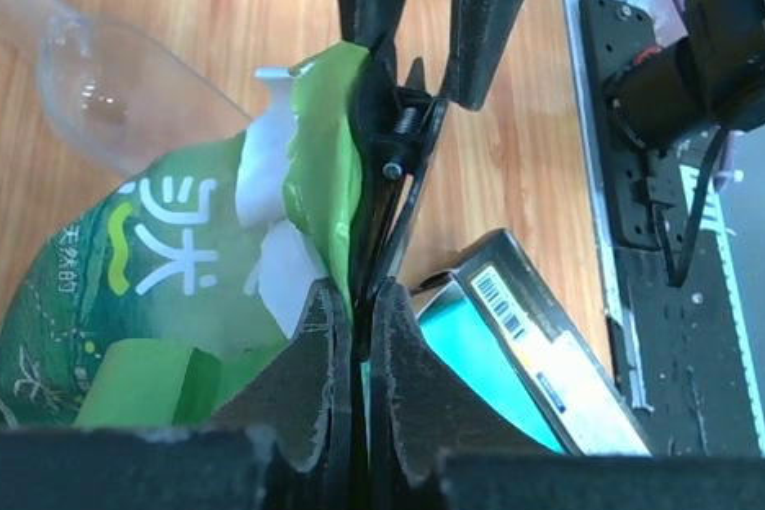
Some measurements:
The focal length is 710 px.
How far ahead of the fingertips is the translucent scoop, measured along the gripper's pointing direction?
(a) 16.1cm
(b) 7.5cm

a

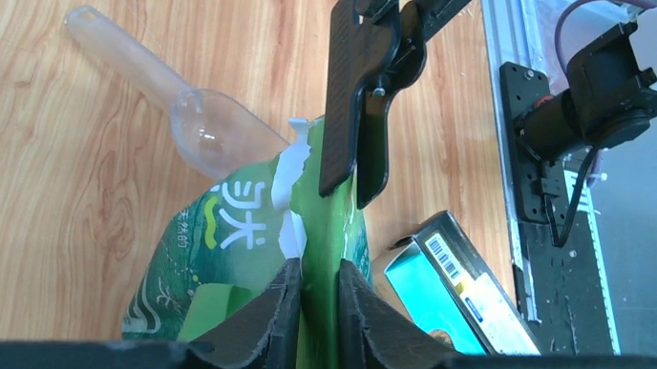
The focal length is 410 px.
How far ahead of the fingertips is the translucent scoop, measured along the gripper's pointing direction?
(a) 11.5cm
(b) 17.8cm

b

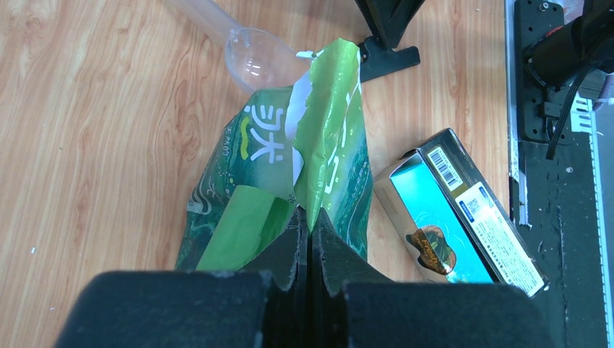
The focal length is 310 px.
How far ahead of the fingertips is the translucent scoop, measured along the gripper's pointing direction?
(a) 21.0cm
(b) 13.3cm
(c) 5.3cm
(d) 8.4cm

a

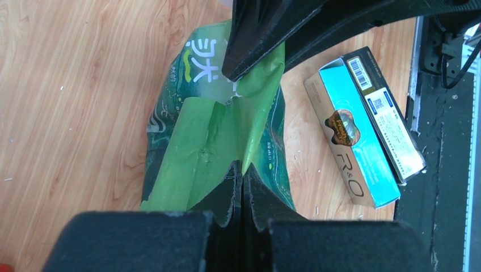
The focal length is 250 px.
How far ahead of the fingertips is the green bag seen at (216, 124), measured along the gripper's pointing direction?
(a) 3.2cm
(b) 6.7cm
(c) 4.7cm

a

